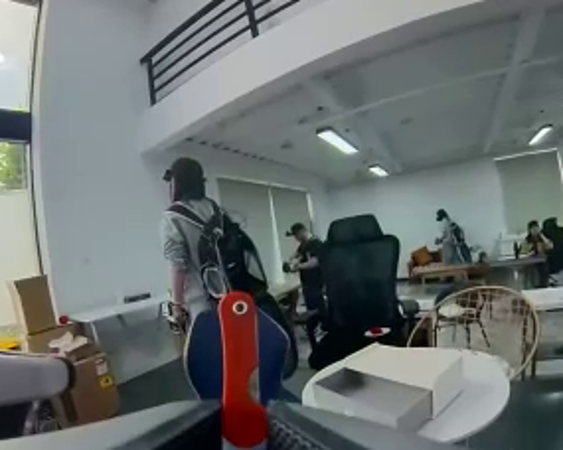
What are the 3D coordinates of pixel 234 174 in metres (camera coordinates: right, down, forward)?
(-0.758, -0.823, 4.785)

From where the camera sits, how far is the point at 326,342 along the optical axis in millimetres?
1693

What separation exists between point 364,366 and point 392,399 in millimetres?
123

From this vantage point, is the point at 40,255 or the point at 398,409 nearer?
the point at 398,409

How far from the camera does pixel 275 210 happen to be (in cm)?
581.6

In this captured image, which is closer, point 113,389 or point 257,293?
point 257,293

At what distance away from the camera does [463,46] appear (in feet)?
8.385

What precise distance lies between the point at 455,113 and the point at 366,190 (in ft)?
9.433

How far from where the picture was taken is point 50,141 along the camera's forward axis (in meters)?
2.414

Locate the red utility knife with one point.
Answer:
[238,354]

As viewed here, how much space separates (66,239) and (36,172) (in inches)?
28.95

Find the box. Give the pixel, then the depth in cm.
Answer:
[396, 381], 57.5 cm

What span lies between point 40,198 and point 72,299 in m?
1.002

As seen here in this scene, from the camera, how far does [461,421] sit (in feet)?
1.520

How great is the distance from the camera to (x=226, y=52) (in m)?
2.912

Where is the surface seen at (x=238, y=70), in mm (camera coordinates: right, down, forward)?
(-367, -1400, 2547)

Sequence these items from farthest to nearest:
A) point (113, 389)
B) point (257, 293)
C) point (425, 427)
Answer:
point (113, 389) > point (257, 293) > point (425, 427)

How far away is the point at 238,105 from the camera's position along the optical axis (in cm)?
270.6

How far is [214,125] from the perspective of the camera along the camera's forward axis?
3.732 meters
